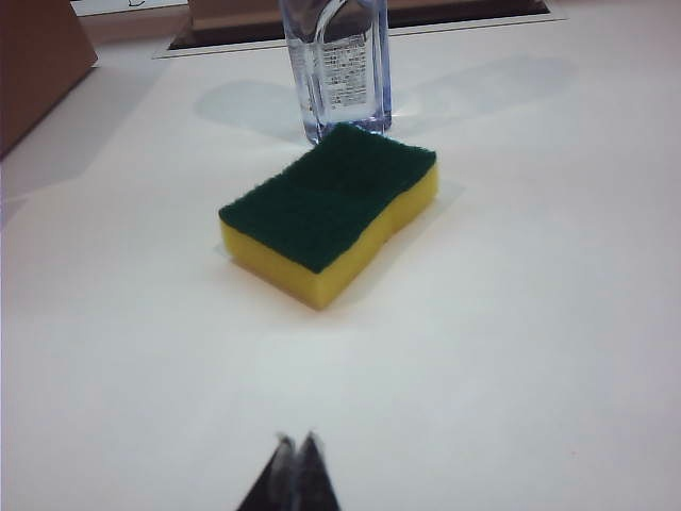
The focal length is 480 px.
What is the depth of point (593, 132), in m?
0.313
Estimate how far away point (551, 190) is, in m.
0.277
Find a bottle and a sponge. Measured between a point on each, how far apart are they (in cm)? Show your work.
Bottle: at (337, 69), depth ≈ 29.0 cm
Sponge: at (331, 218), depth ≈ 23.9 cm
Difference in the image plane ≈ 9.3 cm
Depth difference = 29.0 − 23.9 = 5.1 cm
Distance = √(difference in the image plane² + depth difference²) = √(9.3² + 5.1²) = 10.6 cm
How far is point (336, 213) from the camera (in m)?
0.243
